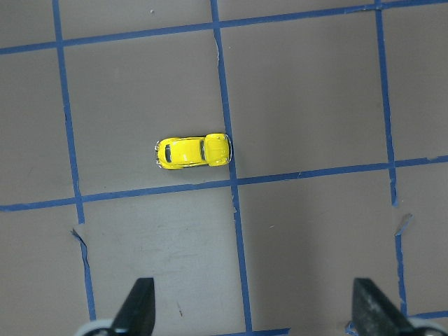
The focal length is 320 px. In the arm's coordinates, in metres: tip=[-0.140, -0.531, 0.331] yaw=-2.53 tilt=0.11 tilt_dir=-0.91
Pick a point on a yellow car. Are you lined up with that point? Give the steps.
Yellow car: at (176, 153)
Spot straight below the gripper: (237, 205)
Error right in the image: about -0.085 m
Error up in the image: about 0.079 m
Image right, in the arm's axes = (cos(yaw), sin(yaw)) = (cos(-2.53), sin(-2.53)) = (-0.819, -0.574)
Image up, in the arm's axes = (-sin(yaw), cos(yaw)) = (0.574, -0.819)
Move = error right * image right + error up * image up = -0.085 * (-0.819, -0.574) + 0.079 * (0.574, -0.819) = (0.115, -0.016) m
Target = tip + move = (-0.140, -0.531) + (0.115, -0.016) = (-0.025, -0.547) m
Length of the move = sqrt(0.115^2 + (-0.016)^2) = 0.116 m
Lined up (within 0.02 m)? 0.116 >= 0.02, so no
